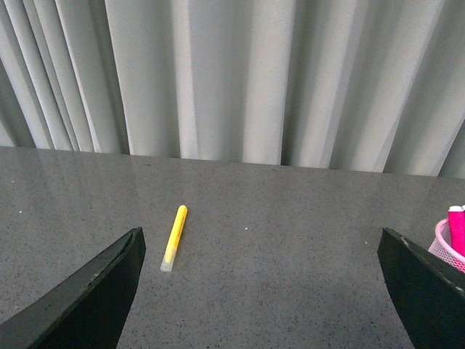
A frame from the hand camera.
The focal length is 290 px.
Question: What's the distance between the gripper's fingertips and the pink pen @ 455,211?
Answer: 369 mm

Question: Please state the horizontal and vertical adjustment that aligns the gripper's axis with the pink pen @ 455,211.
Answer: 268 mm right; 143 mm down

